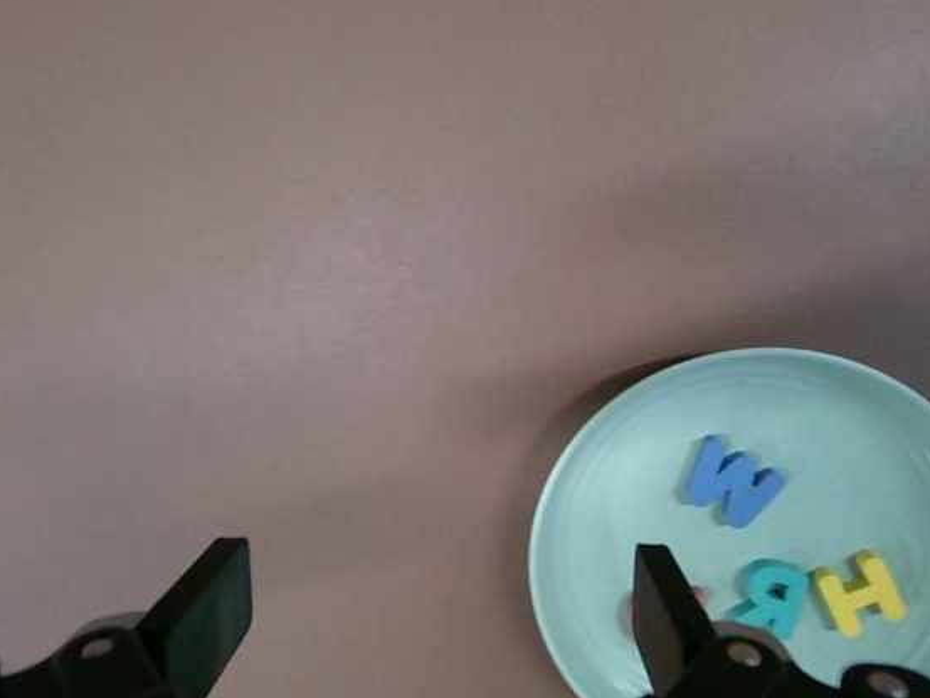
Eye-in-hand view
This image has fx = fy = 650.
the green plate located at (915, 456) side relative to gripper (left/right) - Right.
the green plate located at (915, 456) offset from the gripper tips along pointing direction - 117 millimeters.
